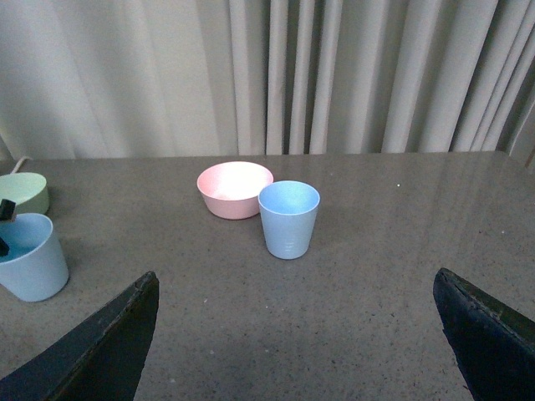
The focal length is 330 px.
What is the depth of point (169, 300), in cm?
38.4
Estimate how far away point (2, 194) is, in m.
0.54
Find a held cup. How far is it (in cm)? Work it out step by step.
Location: (33, 258)
Endpoints: (34, 213), (34, 301)
Size in the image = 301 − 213 = 88 px
Physical size ≈ 10.3 cm
Distance from the camera = focal length × physical size ÷ size in the image = 330 × 10.3 ÷ 88 = 38.6 cm
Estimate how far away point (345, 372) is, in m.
0.31
